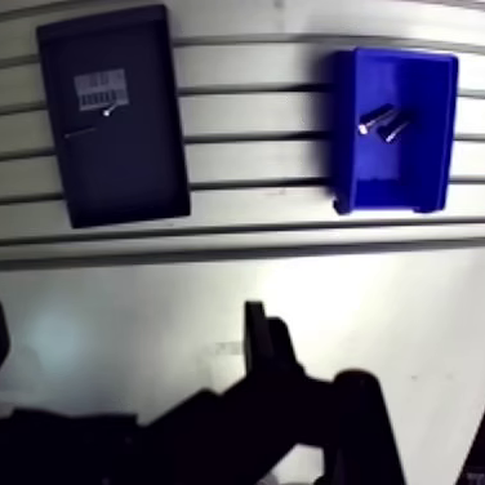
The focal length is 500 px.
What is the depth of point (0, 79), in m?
0.456
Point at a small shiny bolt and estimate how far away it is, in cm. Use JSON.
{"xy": [385, 111], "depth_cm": 47.0}
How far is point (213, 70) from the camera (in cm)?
46.0
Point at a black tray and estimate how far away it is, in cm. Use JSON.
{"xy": [105, 50], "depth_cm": 44.4}
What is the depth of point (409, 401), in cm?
62.7
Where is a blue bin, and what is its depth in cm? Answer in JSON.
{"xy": [391, 176], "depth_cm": 50.4}
